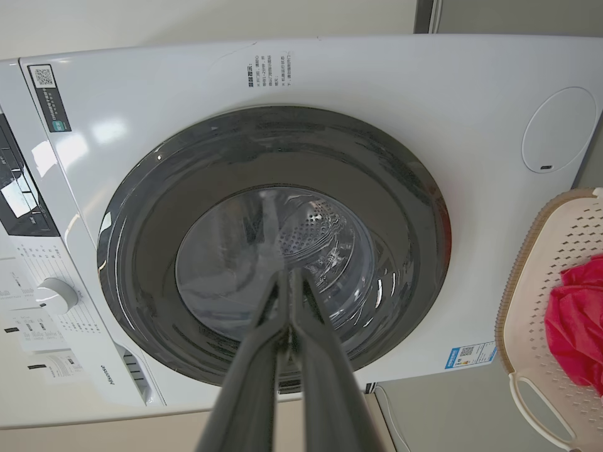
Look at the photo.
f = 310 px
Depth ordering question: the point at column 438, row 197 in front of the point at column 296, row 225 relative to the camera?
=> yes
The machine at column 279, row 230 — depth, in centimeters? Round it.
=> 47 centimetres
How far does the camera sit from the point at column 445, row 226, in centimeters? Round it.
=> 41 centimetres
How far is the point at column 570, row 405 from where the picture was taken, in centimeters? Round it.
=> 40 centimetres
Give me the depth of the point at column 484, row 112. Answer in centimeters. Round it.
=> 37 centimetres
